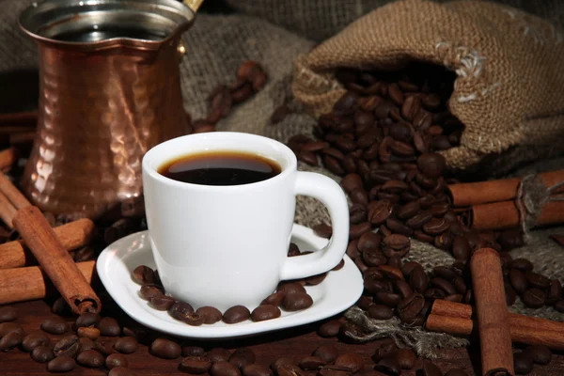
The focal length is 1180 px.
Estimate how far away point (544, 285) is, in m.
0.54
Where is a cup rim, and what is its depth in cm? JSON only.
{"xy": [220, 135], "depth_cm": 52.5}
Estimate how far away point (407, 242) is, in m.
0.56
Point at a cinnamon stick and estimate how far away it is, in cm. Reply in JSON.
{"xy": [55, 260], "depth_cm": 53.2}
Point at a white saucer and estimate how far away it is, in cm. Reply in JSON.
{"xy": [161, 321], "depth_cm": 48.9}
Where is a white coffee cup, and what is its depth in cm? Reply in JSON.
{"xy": [233, 224], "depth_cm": 48.5}
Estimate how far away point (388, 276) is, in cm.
54.5
